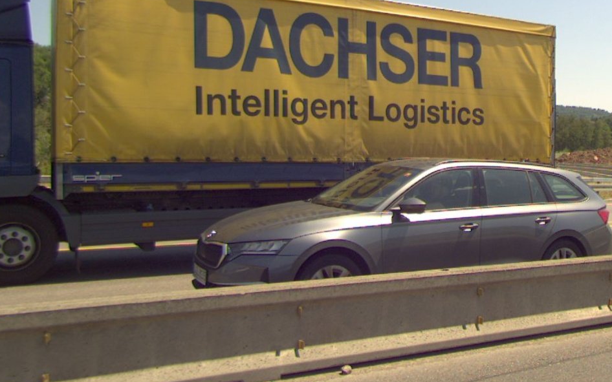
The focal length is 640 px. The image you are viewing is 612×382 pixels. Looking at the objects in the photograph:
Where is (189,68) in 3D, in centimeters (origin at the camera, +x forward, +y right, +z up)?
(812, -139, 145)

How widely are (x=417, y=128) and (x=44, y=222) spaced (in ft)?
16.0

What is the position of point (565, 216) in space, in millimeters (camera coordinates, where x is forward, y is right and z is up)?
(6496, 2779, -272)

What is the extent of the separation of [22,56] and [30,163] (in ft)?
3.77

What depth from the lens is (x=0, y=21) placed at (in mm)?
7630

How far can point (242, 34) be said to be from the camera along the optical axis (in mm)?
8312

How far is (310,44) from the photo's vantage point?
8634 mm

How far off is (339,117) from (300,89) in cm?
67

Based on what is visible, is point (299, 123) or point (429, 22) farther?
point (429, 22)

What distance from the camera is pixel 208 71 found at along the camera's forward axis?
819 cm

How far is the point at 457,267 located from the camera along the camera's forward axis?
4905 millimetres

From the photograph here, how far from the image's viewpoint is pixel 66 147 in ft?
30.9

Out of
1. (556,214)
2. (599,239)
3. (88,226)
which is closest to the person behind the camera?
(556,214)

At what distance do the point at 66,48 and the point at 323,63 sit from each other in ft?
10.2

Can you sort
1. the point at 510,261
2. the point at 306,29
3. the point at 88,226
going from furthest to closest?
1. the point at 306,29
2. the point at 88,226
3. the point at 510,261

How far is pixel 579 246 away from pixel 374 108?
360cm

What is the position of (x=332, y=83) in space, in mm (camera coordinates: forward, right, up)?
(8758, 368, 1424)

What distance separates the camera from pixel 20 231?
760 cm

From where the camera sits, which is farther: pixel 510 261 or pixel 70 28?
pixel 70 28

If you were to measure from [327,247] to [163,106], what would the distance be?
135 inches

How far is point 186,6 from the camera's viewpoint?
26.4 ft

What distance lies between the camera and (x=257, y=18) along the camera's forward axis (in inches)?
330
